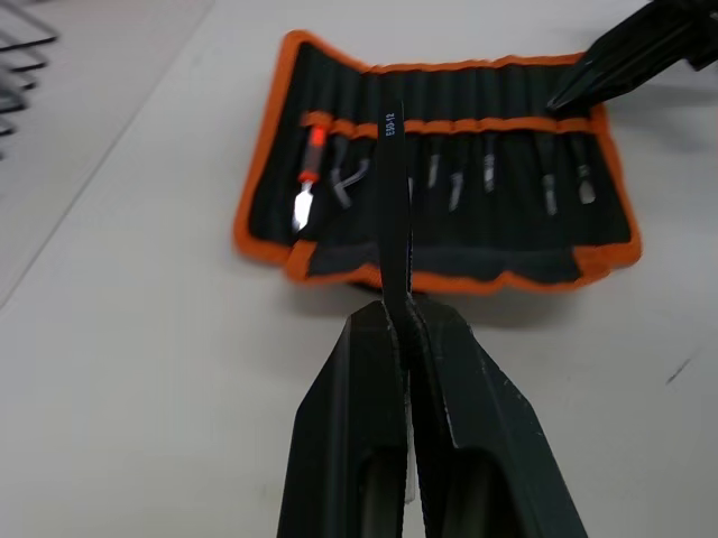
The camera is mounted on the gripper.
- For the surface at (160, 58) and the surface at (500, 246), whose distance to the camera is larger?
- Looks like the surface at (160, 58).
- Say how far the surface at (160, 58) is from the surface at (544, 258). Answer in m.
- Just about 0.346 m.
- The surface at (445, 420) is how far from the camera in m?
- That's 0.060 m.
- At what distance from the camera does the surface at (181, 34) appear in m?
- About 0.386 m.
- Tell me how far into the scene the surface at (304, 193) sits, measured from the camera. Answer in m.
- About 0.256 m.
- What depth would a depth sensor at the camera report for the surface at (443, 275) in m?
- Estimated at 0.209 m.
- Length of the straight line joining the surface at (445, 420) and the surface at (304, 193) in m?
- Roughly 0.210 m.
